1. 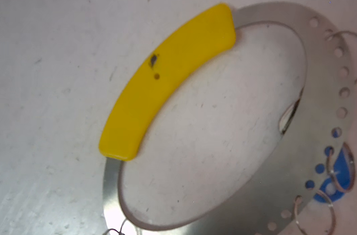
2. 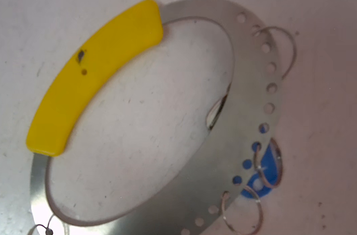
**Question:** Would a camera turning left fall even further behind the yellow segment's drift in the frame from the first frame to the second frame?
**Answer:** no

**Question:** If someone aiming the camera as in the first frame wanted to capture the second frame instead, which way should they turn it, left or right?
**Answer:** right

